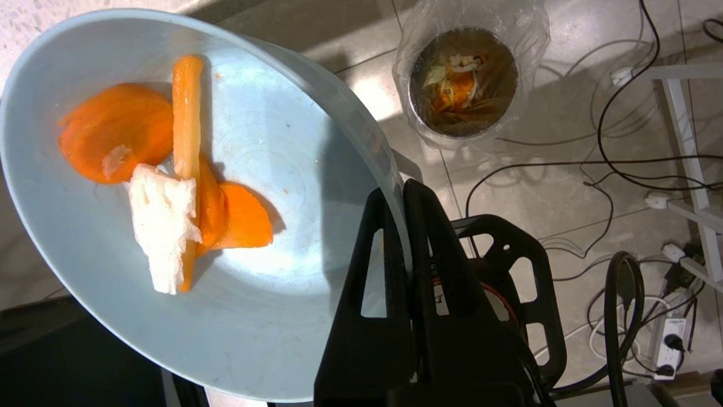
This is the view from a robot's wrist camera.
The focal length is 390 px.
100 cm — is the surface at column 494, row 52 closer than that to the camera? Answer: Yep
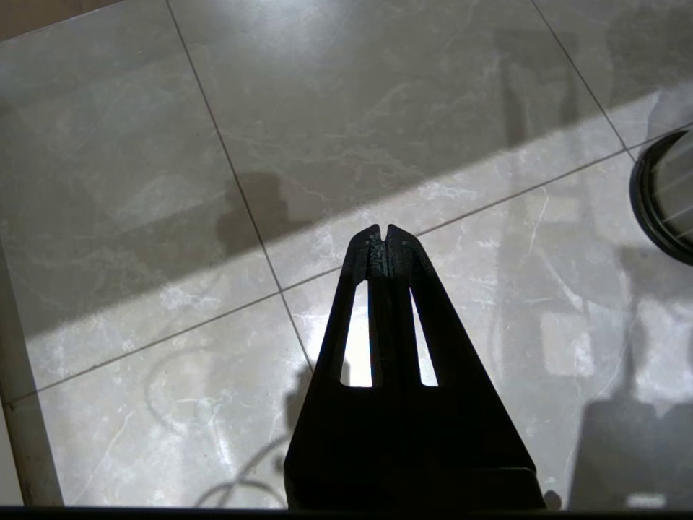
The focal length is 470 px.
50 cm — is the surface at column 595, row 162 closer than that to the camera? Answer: Nope
